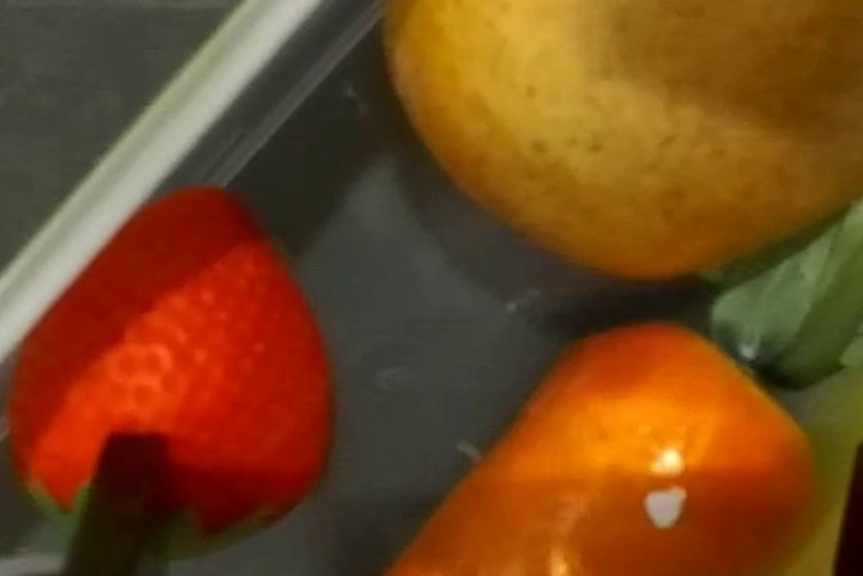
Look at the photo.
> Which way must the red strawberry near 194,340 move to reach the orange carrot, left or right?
right
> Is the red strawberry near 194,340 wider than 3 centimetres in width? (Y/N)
Y
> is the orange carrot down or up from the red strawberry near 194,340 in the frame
down
